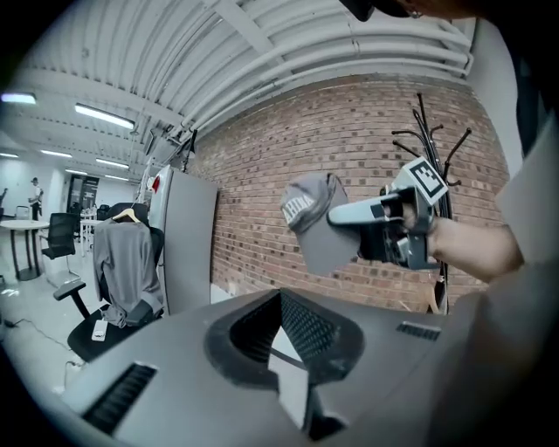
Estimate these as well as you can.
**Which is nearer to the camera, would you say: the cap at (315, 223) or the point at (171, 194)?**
cap at (315, 223)

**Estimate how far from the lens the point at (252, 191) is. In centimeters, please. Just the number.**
115.8

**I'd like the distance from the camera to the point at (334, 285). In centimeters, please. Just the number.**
77.3

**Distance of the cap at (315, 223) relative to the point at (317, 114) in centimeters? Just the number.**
117.9

